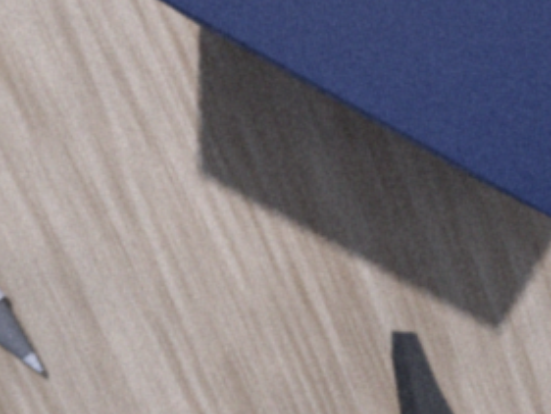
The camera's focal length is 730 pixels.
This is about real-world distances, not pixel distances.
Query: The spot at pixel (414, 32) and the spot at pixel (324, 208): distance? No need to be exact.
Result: About 3 in
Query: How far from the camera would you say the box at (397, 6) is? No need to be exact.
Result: About 6 in
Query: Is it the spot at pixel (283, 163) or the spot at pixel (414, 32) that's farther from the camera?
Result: The spot at pixel (283, 163)
